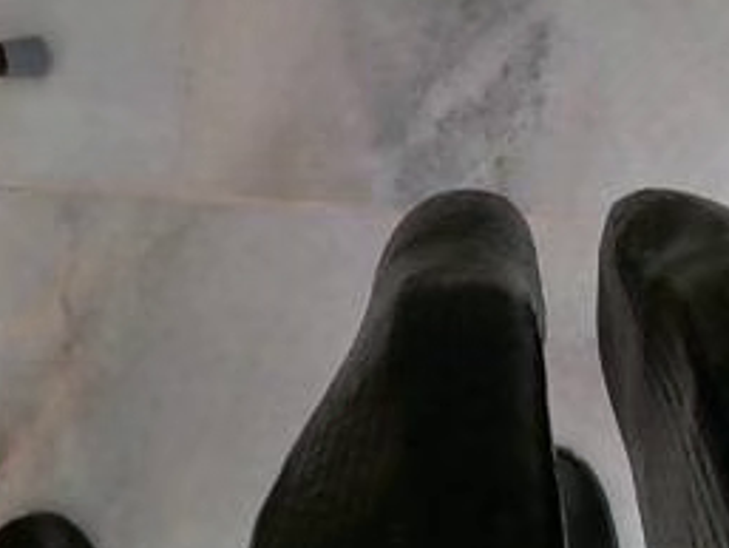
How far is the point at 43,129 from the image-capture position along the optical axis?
72.9 cm

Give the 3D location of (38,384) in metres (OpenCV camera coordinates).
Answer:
(-0.197, 0.066, 0.713)

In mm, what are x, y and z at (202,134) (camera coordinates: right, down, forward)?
(-99, -86, 706)

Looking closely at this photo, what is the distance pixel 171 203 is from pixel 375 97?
0.141 meters

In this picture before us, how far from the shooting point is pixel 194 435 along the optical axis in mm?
691

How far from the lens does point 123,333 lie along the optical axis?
0.705 meters

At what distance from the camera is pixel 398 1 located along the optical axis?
688 mm

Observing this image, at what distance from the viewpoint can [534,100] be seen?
666mm

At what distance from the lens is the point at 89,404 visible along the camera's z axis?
0.706m

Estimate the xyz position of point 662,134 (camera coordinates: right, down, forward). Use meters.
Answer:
(0.172, -0.080, 0.649)

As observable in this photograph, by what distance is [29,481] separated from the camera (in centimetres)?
71.0

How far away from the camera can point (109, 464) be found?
2.297 ft

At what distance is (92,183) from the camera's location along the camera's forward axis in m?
0.718

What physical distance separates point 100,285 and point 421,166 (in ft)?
0.686
